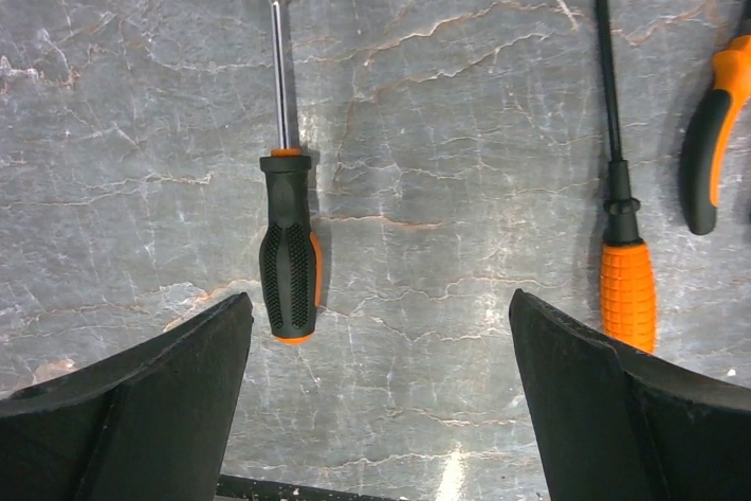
(1) To bring the slim screwdriver at [627, 272] and the gripper together by moving only the gripper, which way should it go in the camera view: left or right?
Solution: right
(2) Told to pick the object farther left in the photo, which should the robot choose: the slim screwdriver at [627, 272] or the large screwdriver at [291, 247]?
Solution: the large screwdriver
